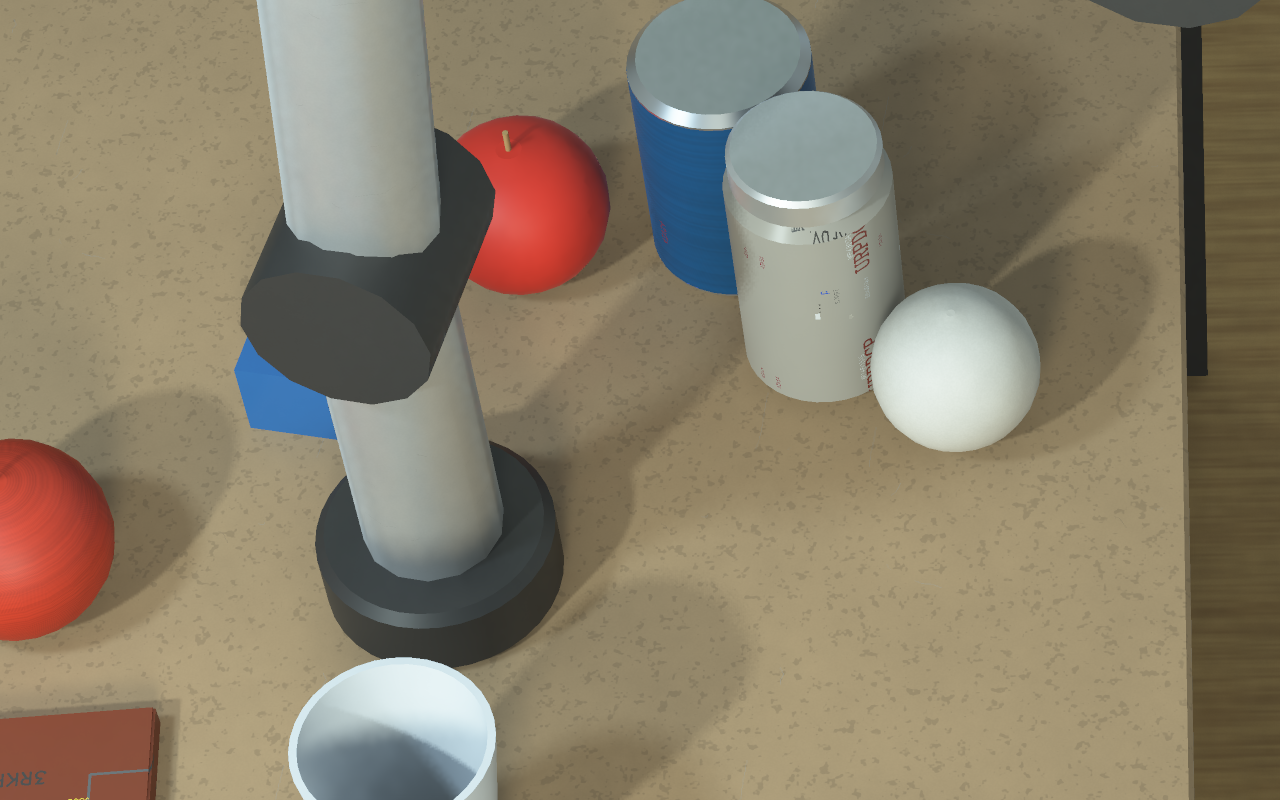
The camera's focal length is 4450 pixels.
The distance separating the jar seen at x=812, y=242 and the ball seen at x=955, y=367 is roughly 0.07 m.
From the viewpoint of this photo, the point at x=1162, y=46 is 1.89 m away.
Relative to the camera, the jar seen at x=812, y=242 sits at a depth of 1.71 m.
